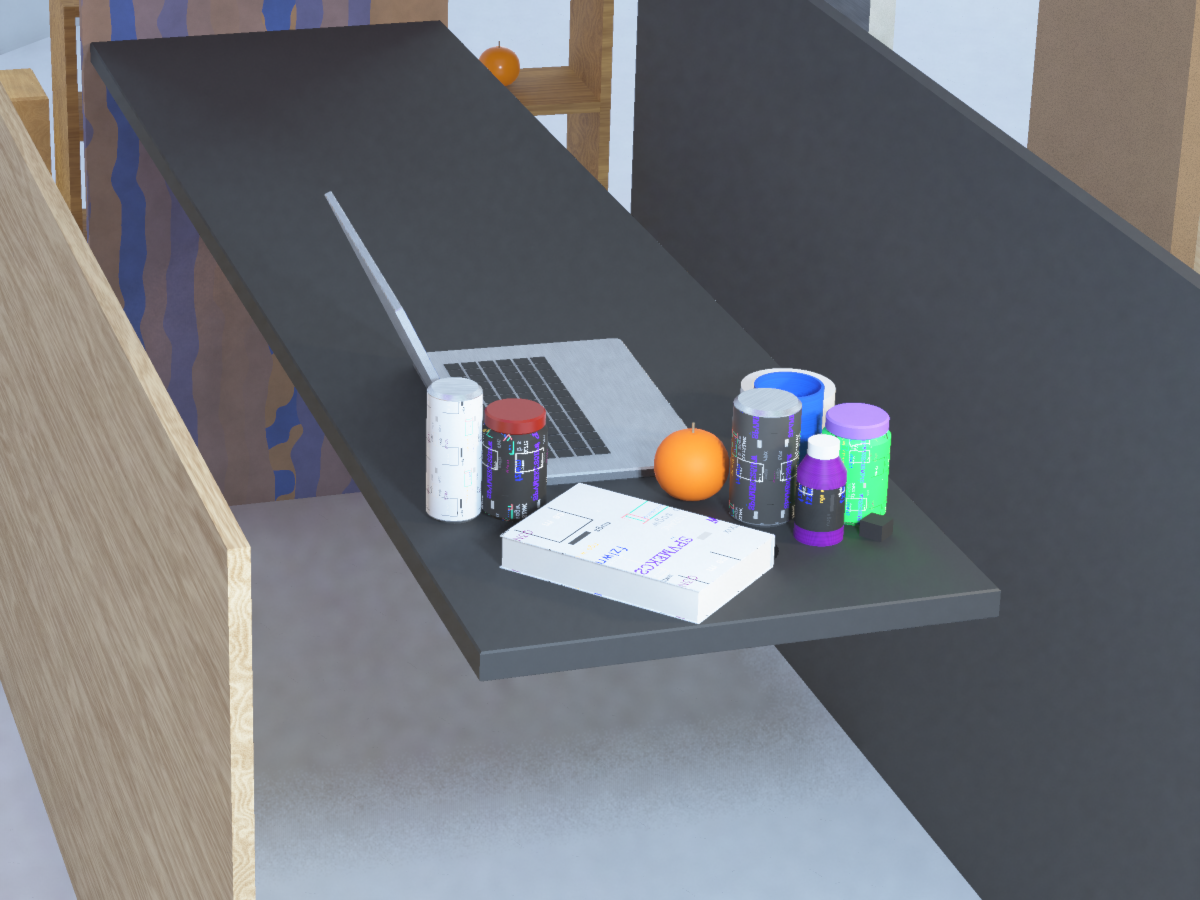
Give me the range from the camera to the block at x=876, y=527. In feet, please. Just the number.
Answer: 10.5
What's the distance to the can at x=764, y=457 from the camera position? In feet, please. Just the number.
Answer: 10.5
From the camera's viewpoint, is the book at x=638, y=552 closer in than pixel x=632, y=77?
Answer: yes
Distance of the laptop at x=566, y=378 from the lens? In feet, please. Just the number.
Answer: 11.6
Is it pixel x=749, y=436 or pixel x=724, y=853 that's farther from the camera?
Answer: pixel x=724, y=853
How far away from the viewer does pixel x=489, y=511 sit? In feet, please. Just the number.
Answer: 10.6
